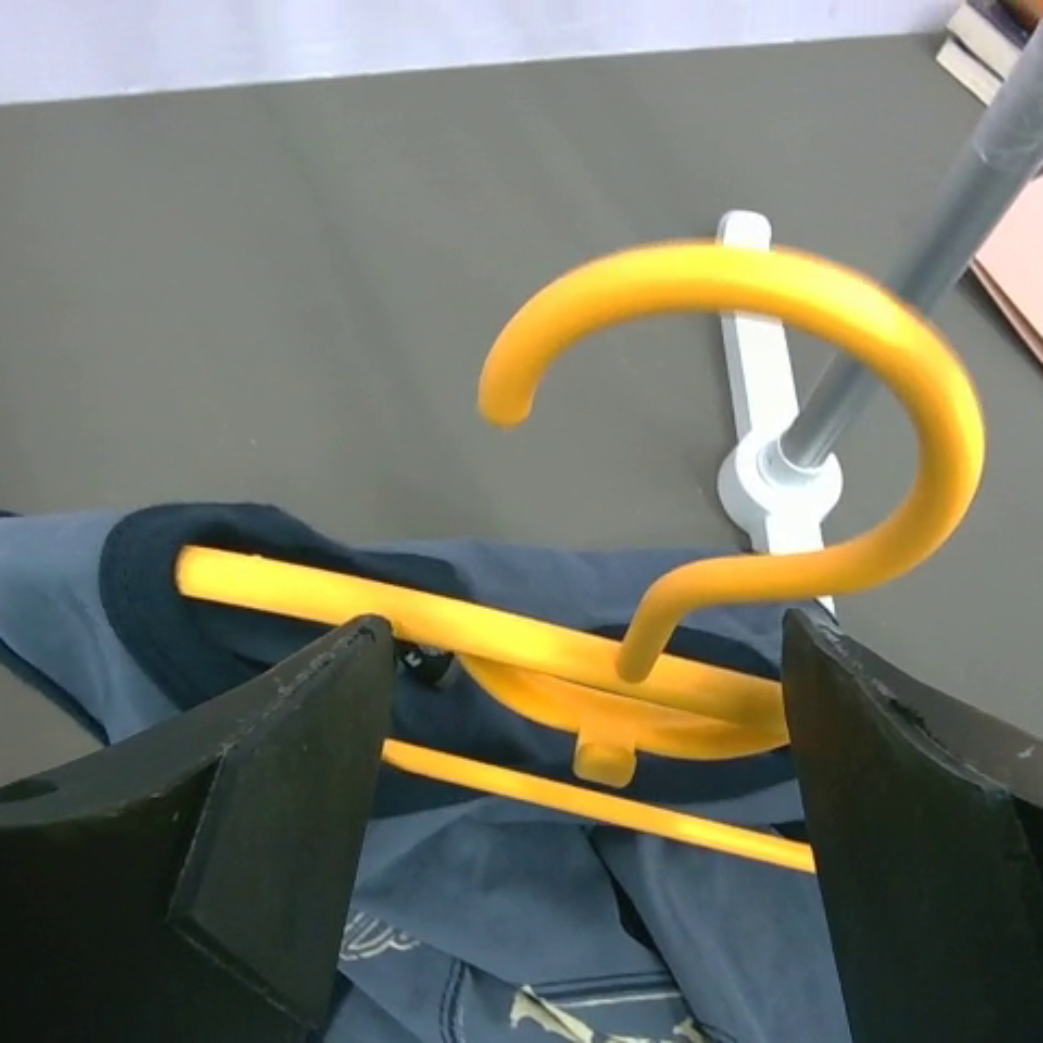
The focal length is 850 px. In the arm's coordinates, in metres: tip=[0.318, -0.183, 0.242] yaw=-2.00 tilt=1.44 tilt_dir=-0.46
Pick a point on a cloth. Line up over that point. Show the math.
Cloth: at (511, 922)
Going straight down, the gripper lands at: (578, 644)
Offset right in the picture ≈ 0.008 m, after correcting for the viewing angle (in raw pixels, the point is left of the landing spot)
Offset up in the picture ≈ -0.027 m
Picture right, in the arm's axes = (cos(yaw), sin(yaw)) = (cos(-2.00), sin(-2.00)) = (-0.416, -0.909)
Picture up, in the arm's axes = (-sin(yaw), cos(yaw)) = (0.909, -0.416)
Move = offset right × picture right + offset up × picture up = 0.008 × (-0.416, -0.909) + (-0.027) × (0.909, -0.416) = (-0.028, 0.004) m
Target = tip + move = (0.318, -0.183) + (-0.028, 0.004) = (0.290, -0.179) m
Length of the move = √((-0.028)² + 0.004²) = 0.028 m
Lined up before the move (within 0.02 m)? 0.028 ≥ 0.02, so no
